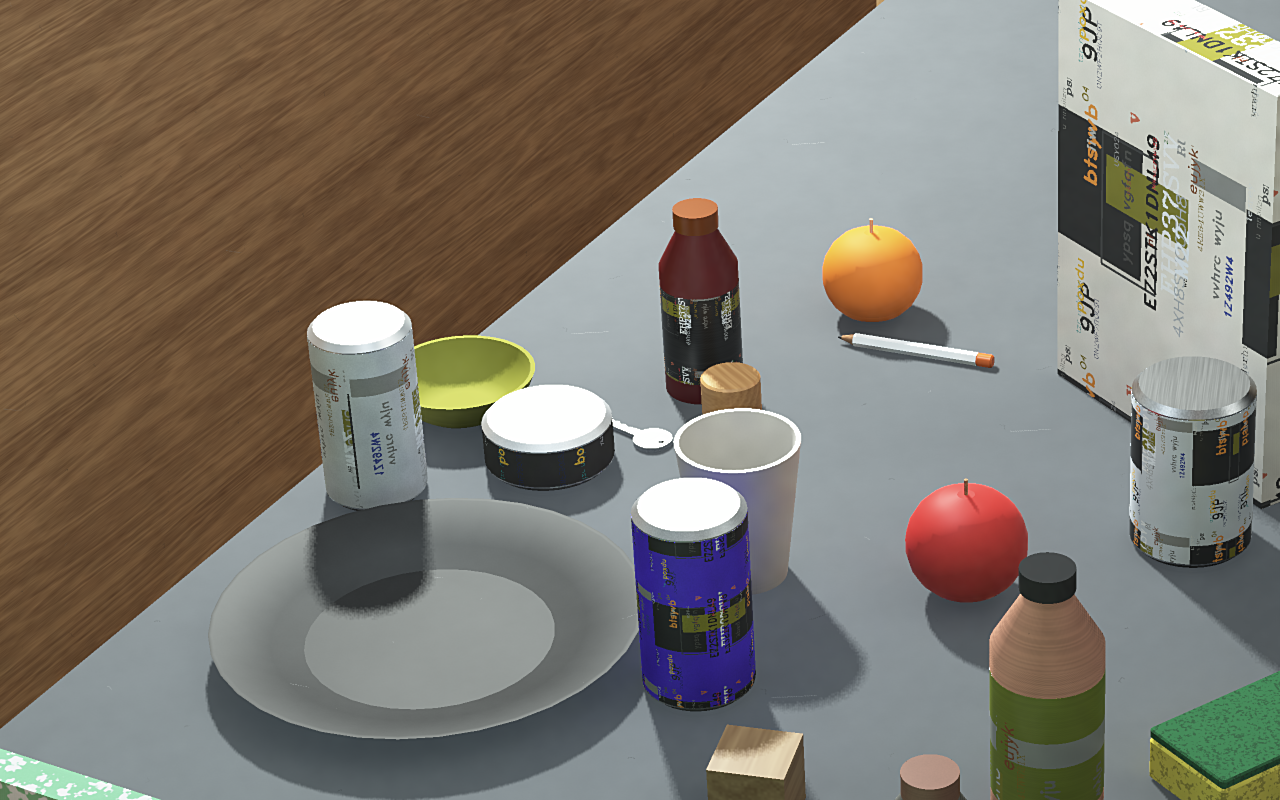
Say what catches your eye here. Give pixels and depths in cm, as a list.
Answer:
- pencil [920, 350]: 224.7 cm
- cup [752, 471]: 195.0 cm

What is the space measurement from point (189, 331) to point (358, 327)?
52.3 cm

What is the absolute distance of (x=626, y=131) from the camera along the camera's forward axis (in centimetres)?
312.1

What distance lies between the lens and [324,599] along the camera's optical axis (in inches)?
79.49

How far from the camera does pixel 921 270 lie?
7.487ft

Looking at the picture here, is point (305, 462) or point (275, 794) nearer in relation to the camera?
point (275, 794)

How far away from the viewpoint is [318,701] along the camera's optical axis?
1917 millimetres

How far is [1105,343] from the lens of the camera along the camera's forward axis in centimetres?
215.5

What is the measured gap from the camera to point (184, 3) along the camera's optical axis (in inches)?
97.60

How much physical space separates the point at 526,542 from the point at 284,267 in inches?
26.90

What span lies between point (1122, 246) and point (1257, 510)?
190mm

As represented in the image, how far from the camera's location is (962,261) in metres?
2.371

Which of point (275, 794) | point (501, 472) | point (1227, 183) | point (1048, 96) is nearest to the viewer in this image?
point (275, 794)

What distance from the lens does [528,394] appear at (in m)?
2.167

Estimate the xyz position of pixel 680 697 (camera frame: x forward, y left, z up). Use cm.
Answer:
(189.5, -2.3, -17.0)

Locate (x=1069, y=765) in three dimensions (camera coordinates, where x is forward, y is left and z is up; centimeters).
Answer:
(175.6, -22.8, -19.4)

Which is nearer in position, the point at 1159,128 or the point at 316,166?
the point at 1159,128

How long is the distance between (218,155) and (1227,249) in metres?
0.882
